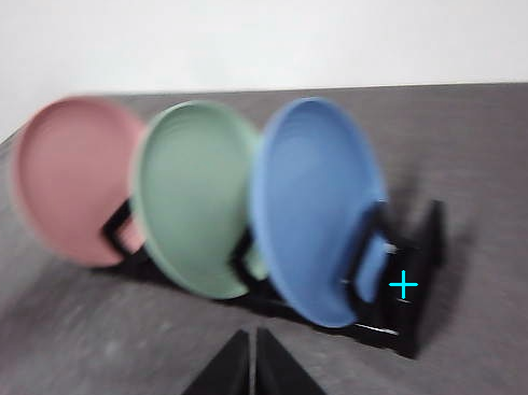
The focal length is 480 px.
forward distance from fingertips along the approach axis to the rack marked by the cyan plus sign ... 23.7 cm
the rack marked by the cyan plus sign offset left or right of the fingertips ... right: 12.0 cm
